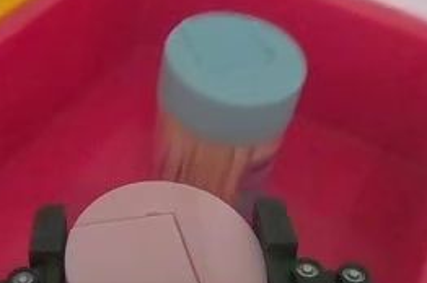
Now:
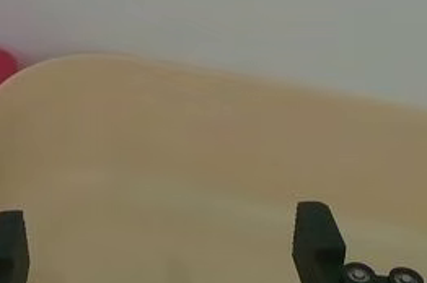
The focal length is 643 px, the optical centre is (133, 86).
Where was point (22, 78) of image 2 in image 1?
out of view
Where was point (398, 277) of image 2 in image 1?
on the gripper
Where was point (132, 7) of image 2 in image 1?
out of view
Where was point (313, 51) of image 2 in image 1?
out of view
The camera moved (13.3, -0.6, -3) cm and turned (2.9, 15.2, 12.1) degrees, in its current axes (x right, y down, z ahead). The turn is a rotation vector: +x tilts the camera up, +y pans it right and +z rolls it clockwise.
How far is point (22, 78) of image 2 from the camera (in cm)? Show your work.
Same point in image 1: out of view, so can't triangulate
Depth by eye ≈ 29.6 cm
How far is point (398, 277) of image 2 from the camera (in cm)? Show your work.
Same point in image 1: it moves with the camera, so can't triangulate
Depth by eye ≈ 14.6 cm
